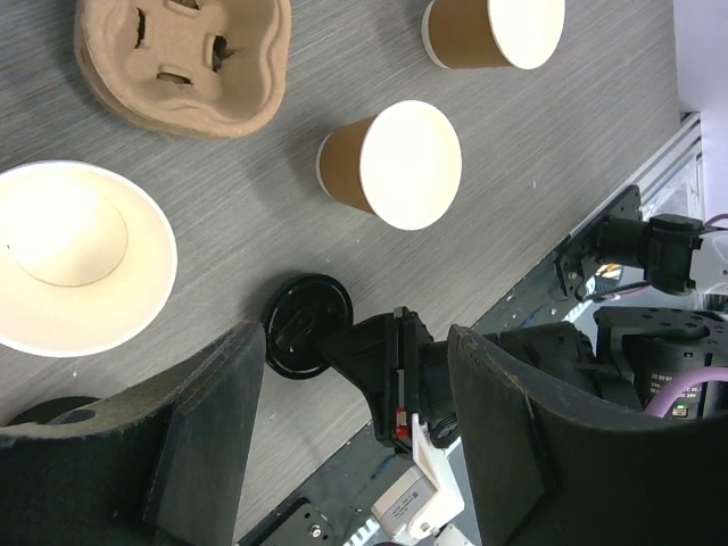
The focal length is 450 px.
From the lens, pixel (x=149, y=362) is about 32.6 centimetres away.
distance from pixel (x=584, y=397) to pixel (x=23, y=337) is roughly 22.0 centimetres
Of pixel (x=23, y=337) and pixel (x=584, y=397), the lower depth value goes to pixel (x=584, y=397).
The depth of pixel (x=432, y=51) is 39.9 centimetres.
